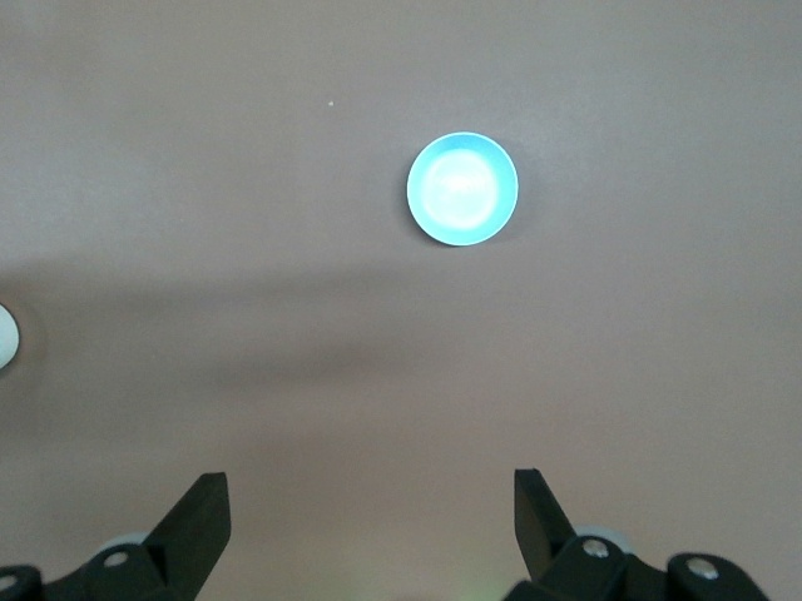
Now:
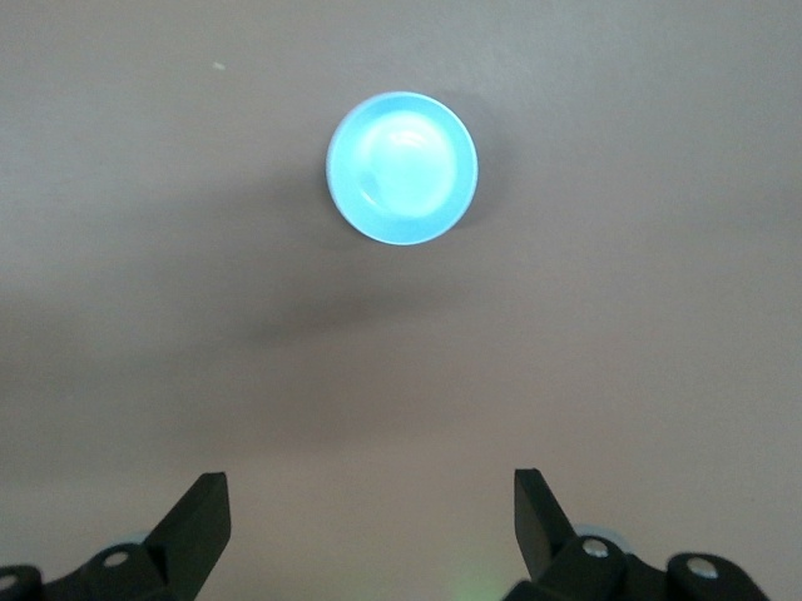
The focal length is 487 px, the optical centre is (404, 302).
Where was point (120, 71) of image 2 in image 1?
[258, 98]
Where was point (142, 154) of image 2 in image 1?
[260, 160]
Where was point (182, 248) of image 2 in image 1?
[275, 236]
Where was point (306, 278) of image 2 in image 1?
[370, 270]
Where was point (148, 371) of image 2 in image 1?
[224, 337]
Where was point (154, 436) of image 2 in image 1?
[216, 397]
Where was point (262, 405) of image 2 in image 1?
[315, 376]
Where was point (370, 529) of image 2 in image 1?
[390, 505]
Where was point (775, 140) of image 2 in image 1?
[736, 200]
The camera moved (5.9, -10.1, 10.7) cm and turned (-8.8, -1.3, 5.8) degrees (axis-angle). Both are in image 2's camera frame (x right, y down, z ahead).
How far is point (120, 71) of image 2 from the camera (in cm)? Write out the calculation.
In image 1: (258, 98)
Lens distortion: small
Corrected for the turn = (258, 98) rotated by (8.8, 1.3, -5.8) degrees = (234, 22)
Disparity in x = 234 − 120 = 114 px
Pixels from centre = 234 − 404 = -170 px
Depth = (focal length × move right − pixels from centre × move ahead) ÷ disparity = (487 × 5.9 − (-170) × 10.7) ÷ 114 = (2873.3 − (-1819)) ÷ 114 = 4692.3 ÷ 114 = 41.2 cm
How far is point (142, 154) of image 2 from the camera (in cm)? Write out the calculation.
In image 1: (260, 160)
Lens distortion: small
Corrected for the turn = (260, 160) rotated by (8.8, 1.3, -5.8) degrees = (246, 92)
Disparity in x = 246 − 142 = 104 px
Pixels from centre = 246 − 404 = -158 px
Depth = (focal length × move right − pixels from centre × move ahead) ÷ disparity = (487 × 5.9 − (-158) × 10.7) ÷ 104 = (2873.3 − (-1690.6)) ÷ 104 = 4563.9 ÷ 104 = 43.9 cm
